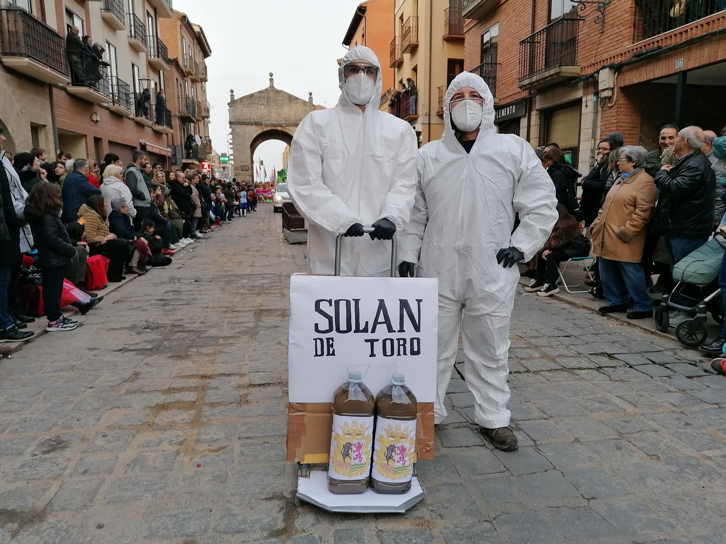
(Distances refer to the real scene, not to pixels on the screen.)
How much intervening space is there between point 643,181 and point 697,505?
13.8 ft

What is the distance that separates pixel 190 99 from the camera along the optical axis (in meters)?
36.0

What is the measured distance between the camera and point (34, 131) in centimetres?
1399

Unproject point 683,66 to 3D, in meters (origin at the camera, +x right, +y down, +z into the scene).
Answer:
(5.57, -3.58, 9.24)

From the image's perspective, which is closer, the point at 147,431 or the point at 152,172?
the point at 147,431

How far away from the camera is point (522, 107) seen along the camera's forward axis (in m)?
14.8

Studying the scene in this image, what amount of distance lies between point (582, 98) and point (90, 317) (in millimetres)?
11061

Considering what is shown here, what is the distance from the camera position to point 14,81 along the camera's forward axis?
12352mm

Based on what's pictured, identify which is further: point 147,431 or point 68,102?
point 68,102

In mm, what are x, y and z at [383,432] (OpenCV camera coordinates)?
(93, 736, 2445)

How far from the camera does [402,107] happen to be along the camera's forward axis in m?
26.5

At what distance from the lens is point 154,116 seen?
25562 millimetres

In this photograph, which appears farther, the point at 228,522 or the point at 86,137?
the point at 86,137

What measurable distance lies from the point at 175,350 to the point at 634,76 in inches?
395

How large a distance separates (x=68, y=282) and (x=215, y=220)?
14.4 meters

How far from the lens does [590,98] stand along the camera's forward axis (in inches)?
463

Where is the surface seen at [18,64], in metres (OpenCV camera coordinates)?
(-7.73, -4.67, 11.94)

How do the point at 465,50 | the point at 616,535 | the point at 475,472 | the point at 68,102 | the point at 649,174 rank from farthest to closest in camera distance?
the point at 465,50, the point at 68,102, the point at 649,174, the point at 475,472, the point at 616,535

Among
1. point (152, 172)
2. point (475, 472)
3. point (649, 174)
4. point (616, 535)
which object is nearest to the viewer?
point (616, 535)

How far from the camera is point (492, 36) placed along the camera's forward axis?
1669 cm

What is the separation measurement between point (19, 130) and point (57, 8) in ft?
14.6

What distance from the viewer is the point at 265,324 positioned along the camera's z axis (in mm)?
5840

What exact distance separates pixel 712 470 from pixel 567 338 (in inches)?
99.5
